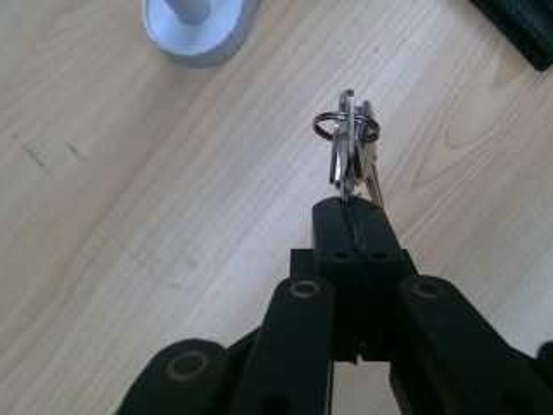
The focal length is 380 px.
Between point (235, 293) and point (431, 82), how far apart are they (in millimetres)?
160

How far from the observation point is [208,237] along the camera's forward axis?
0.22m

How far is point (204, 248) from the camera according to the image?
0.22 metres

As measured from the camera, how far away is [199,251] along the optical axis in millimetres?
219

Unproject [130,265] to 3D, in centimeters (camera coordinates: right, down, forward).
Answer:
(-8.5, 3.4, 22.6)

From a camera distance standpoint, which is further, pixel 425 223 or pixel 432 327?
pixel 425 223

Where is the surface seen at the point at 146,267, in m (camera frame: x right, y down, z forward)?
(-0.075, 0.035, 0.224)

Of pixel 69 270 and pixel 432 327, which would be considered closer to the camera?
pixel 432 327

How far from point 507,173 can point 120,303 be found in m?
0.23

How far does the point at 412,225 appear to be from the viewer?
19.9 cm

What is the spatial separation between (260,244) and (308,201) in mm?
37

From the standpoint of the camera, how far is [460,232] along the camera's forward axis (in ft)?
0.64

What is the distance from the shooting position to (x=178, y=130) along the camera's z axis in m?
0.23

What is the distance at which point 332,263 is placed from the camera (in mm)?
80

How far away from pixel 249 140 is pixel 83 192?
106 mm

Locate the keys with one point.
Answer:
(351, 146)

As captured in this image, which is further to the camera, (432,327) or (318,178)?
(318,178)

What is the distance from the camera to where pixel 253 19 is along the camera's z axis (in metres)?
0.22
